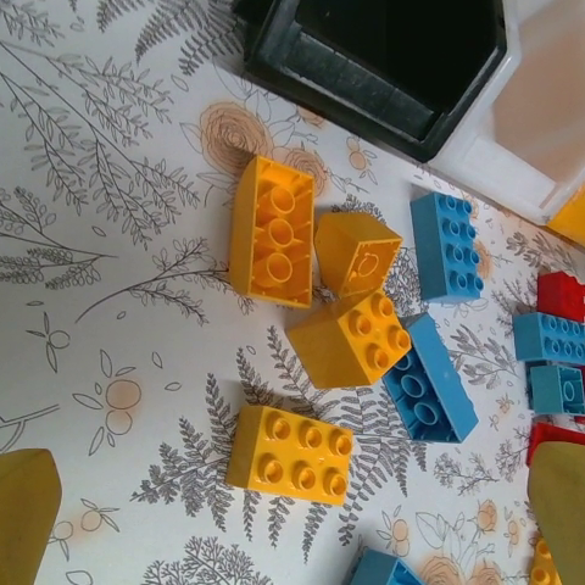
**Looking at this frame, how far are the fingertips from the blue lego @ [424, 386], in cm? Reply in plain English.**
The blue lego @ [424, 386] is located 15.7 cm from the end effector's fingertips.

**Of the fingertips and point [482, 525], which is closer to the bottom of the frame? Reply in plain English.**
Point [482, 525] is closer to the bottom edge than the fingertips.

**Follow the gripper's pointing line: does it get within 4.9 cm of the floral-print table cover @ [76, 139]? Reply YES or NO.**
NO

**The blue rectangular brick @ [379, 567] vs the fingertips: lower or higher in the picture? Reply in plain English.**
The blue rectangular brick @ [379, 567] is lower in the picture.

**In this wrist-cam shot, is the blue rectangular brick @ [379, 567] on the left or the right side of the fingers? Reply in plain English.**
To center on the blue rectangular brick @ [379, 567], the arm must translate right.

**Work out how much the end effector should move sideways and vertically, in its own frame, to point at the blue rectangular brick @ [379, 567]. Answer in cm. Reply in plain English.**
In gripper coordinates, pointing the fingers straight at the blue rectangular brick @ [379, 567] calls for a shift of 3.9 cm right and 12.4 cm down.

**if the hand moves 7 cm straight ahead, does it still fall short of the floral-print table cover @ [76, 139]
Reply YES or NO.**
YES

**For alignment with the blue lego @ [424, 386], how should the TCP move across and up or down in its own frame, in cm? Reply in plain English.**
The in-plane displacement from the gripper axis to the blue lego @ [424, 386] amounts to 6.7 cm right and 7.3 cm down.

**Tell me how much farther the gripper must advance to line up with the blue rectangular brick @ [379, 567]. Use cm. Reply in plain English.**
The blue rectangular brick @ [379, 567] lies ahead of the gripper tips, along the gripper axis, by 6.3 cm.

